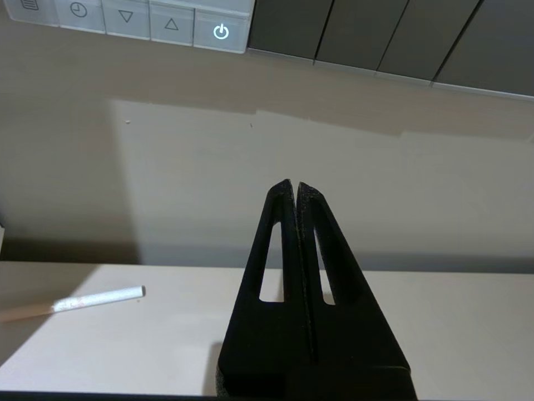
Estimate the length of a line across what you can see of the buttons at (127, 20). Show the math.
Real size ~ 1.7 cm
Edge pixels: (103, 20), (148, 20)
Apparent size = 148 - 103 = 45 px
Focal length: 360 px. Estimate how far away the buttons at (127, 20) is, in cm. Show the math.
Distance = focal length * real size / apparent size = 360 * 1.7 / 45 = 13.6 cm
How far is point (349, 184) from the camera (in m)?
0.26
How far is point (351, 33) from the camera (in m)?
0.15
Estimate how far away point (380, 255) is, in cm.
35.2
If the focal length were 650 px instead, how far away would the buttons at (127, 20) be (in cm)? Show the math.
Distance = focal length * real size / apparent size = 650 * 1.7 / 45 = 24.6 cm
